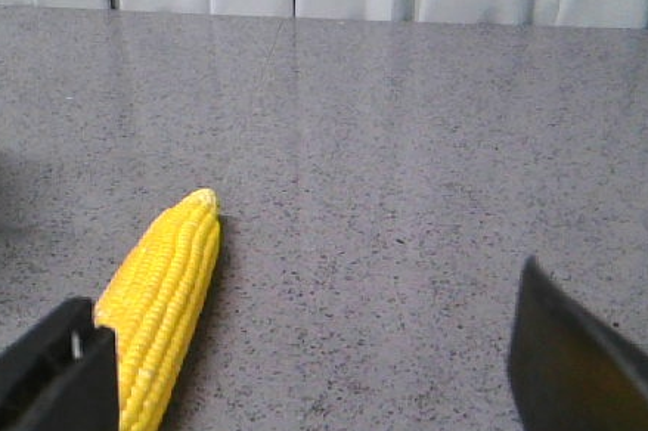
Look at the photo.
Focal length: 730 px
Input: For alignment with the corn, what lateral step should the arm take? (in inches) Digits only. Count left as positive.
Output: +2.8
Input: Please report the distance between the lens and the corn. (in inches) Digits only.
Output: 13.7
